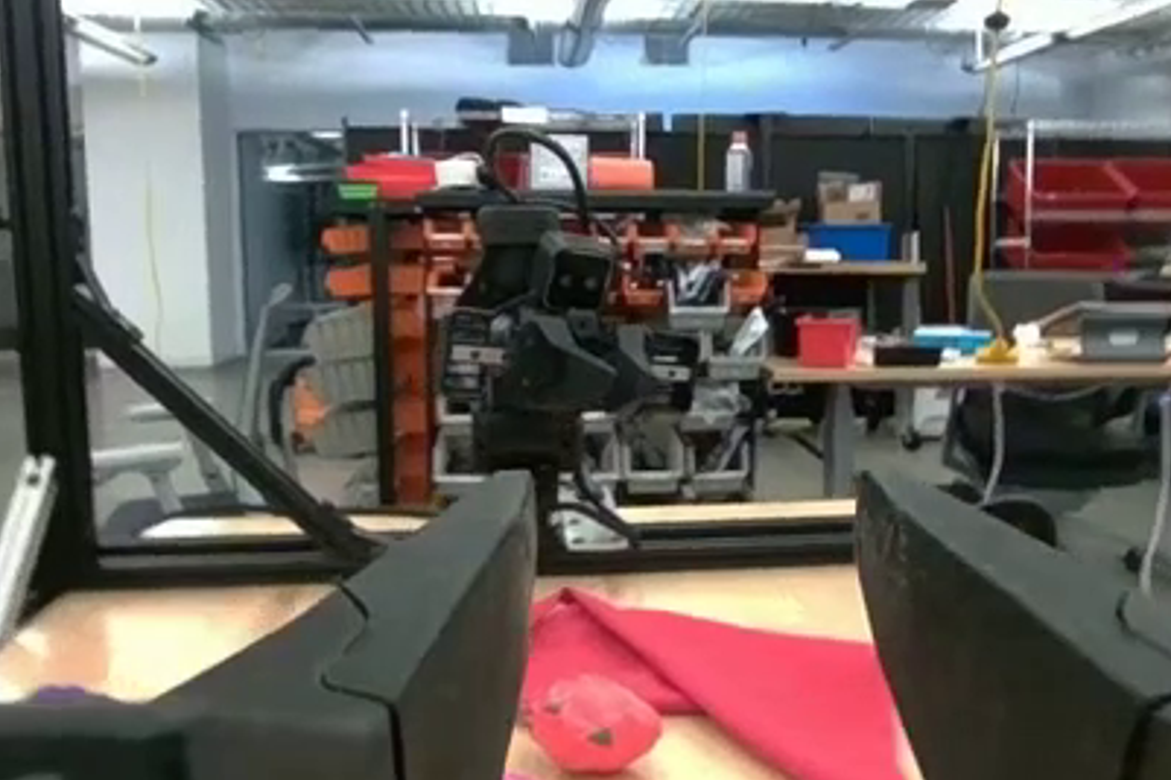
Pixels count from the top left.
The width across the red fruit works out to 4.9 cm.
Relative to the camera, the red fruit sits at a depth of 47.2 cm.
